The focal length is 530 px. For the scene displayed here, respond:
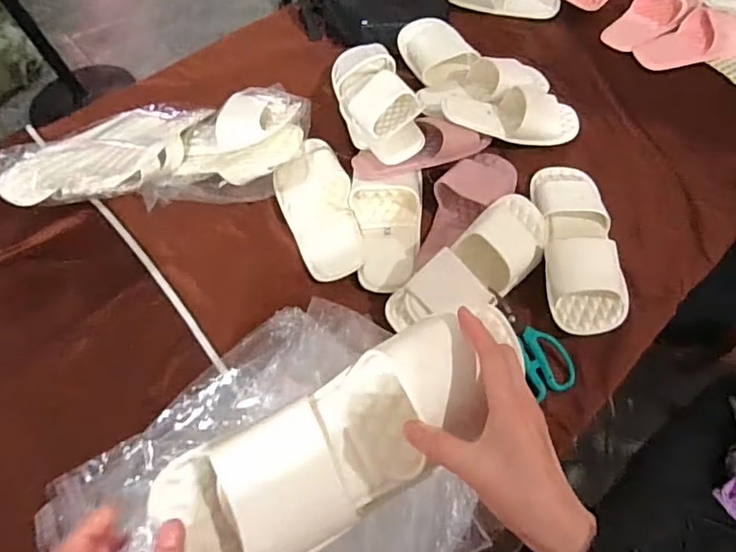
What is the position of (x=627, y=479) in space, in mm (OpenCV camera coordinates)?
(444, 341, 916)

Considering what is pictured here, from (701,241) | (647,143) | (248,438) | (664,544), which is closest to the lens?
(248,438)

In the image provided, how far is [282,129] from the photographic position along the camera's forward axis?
2.704ft

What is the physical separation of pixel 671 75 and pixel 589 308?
0.516 meters

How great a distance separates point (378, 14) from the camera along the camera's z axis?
97.6cm

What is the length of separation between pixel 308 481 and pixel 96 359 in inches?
19.96

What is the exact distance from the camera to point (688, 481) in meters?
0.865

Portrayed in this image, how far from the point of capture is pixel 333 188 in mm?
825

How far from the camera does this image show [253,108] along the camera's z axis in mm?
814

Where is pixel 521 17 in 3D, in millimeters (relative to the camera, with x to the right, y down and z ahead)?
(308, -518, 991)

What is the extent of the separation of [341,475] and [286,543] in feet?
0.183

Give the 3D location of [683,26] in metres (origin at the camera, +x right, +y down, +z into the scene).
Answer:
(0.590, -0.466, 0.900)

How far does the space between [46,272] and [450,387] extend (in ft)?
2.321

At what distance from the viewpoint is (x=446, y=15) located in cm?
100.0

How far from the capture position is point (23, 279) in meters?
0.852

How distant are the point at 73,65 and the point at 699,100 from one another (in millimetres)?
2426

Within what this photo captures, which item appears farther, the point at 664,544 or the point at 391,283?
the point at 664,544

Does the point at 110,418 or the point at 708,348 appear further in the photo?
the point at 708,348

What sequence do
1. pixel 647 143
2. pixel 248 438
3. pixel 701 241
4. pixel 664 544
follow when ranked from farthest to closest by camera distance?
pixel 664 544 > pixel 647 143 > pixel 701 241 > pixel 248 438

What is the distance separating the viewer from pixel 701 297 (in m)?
1.169

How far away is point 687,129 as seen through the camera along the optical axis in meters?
0.806

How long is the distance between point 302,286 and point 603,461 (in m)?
0.887

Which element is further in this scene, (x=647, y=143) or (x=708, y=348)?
(x=708, y=348)
